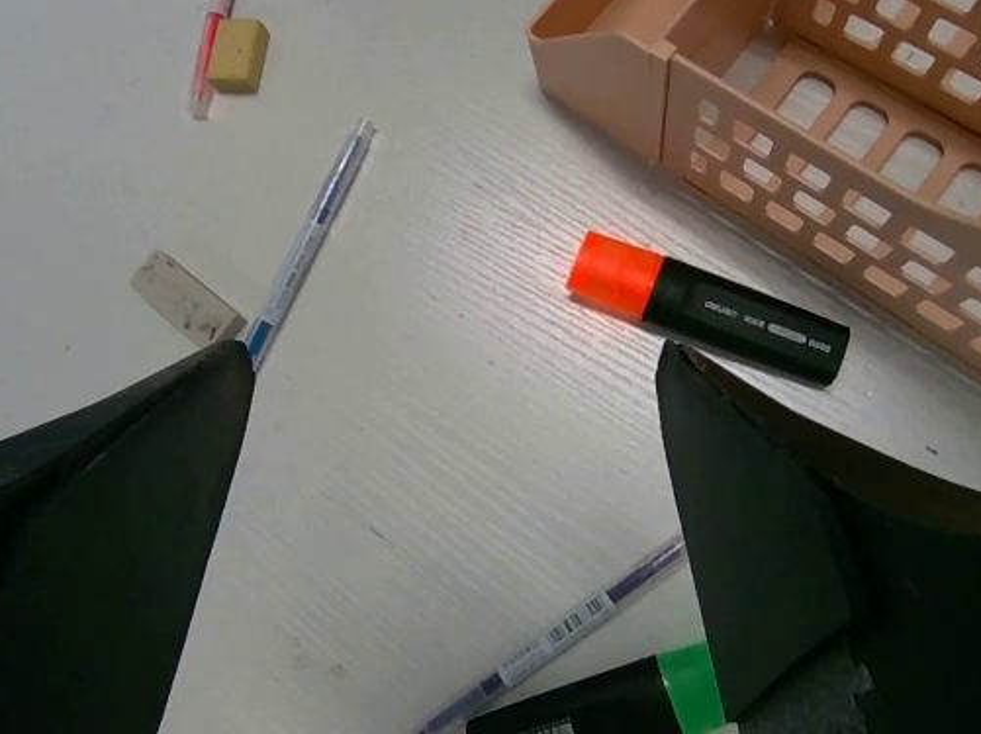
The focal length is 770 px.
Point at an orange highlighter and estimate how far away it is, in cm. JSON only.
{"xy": [705, 310], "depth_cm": 28.9}
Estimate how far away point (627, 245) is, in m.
0.304
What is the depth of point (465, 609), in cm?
29.0
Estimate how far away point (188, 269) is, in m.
0.352
